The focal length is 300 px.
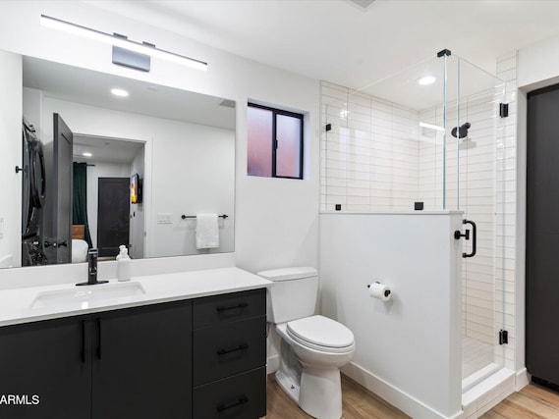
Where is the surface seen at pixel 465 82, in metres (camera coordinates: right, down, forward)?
(1.28, -0.87, 2.02)

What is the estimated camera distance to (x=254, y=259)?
7.65ft

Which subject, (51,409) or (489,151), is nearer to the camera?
(51,409)

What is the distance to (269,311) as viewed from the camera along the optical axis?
2148 mm

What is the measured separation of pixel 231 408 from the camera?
5.37ft

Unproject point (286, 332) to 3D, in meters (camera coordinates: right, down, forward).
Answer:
(0.05, 0.86, 2.07)

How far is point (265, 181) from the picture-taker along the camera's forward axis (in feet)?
7.88

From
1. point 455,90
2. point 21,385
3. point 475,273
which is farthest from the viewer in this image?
point 475,273

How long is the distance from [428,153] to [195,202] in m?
1.78

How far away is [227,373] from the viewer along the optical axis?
1630 millimetres

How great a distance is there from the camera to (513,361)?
215cm

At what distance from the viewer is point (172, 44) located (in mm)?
1996

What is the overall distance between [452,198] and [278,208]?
1255 millimetres

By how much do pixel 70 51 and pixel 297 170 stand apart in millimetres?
1775

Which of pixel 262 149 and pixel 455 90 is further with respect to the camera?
pixel 262 149

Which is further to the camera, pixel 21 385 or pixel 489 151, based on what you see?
pixel 489 151

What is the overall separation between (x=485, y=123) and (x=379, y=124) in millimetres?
866

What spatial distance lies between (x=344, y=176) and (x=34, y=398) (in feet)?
8.13

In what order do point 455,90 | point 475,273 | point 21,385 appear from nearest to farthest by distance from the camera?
1. point 21,385
2. point 455,90
3. point 475,273

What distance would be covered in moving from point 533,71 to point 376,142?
119 centimetres

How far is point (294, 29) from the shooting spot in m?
1.94

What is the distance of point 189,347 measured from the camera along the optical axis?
1.52m

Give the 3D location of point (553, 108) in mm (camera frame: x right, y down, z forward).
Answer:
(1950, -720, 2081)
